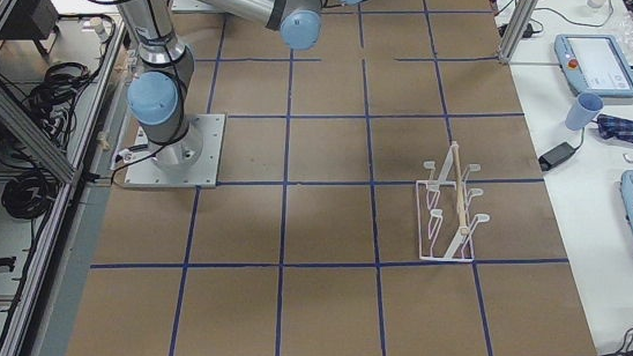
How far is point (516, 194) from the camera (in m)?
1.153
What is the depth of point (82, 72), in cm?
229.9
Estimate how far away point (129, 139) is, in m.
1.251
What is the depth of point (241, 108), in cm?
131.5
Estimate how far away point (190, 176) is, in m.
1.180
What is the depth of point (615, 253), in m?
1.151
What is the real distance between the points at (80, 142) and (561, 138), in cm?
207.6
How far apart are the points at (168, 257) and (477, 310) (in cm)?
76.6
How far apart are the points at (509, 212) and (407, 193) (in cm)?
27.2
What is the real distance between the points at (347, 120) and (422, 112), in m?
0.232
